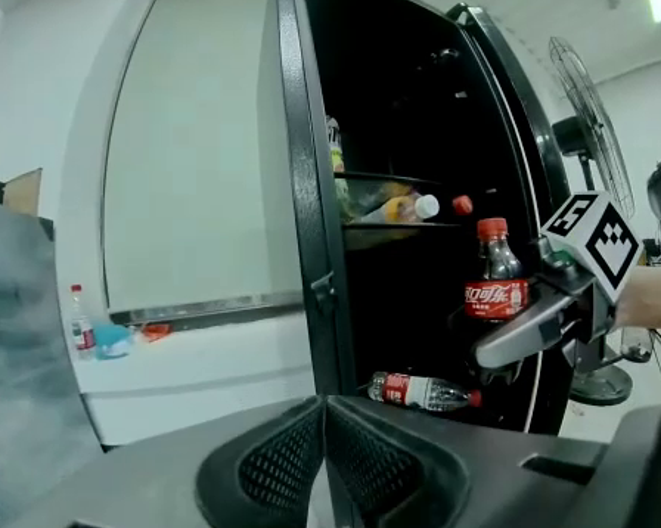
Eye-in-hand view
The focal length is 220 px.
Prompt: what depth is the cola bottle at (497,282) at
In inches, please. No need to be exact.
Response: about 7 inches

Prompt: What's the extra depth of pixel (142,385) beyond pixel (484,356)? In inches, please. No need to be exact.
Response: about 11 inches

Prompt: Distance of pixel (399,388) from the lens? In inches, please. No need to be exact.
Response: about 16 inches

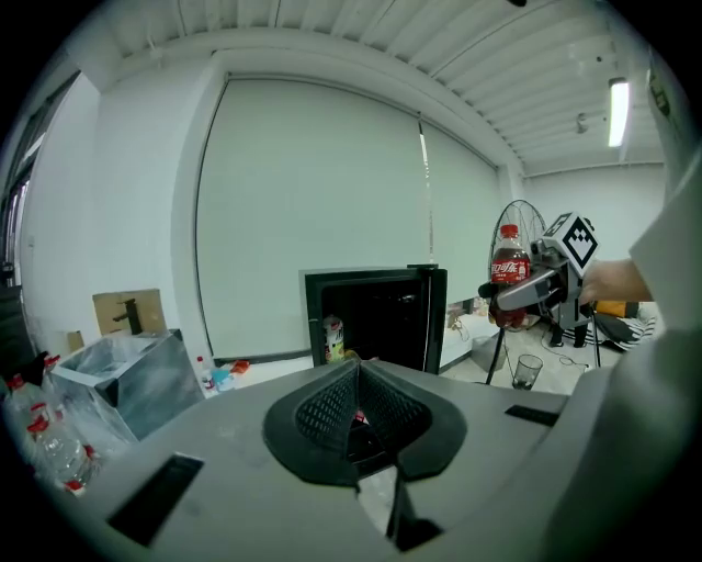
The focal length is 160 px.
Prompt: what depth is the fridge at (372,318) at
In inches, please. No need to be exact.
Response: about 30 inches

Prompt: What's the extra depth of pixel (431,249) beyond pixel (330,229)? In inches, please. No need to be exact.
Response: about 15 inches

Prompt: Distance of pixel (463,373) from the lens? In inches, please. No need to be exact.
Response: about 53 inches

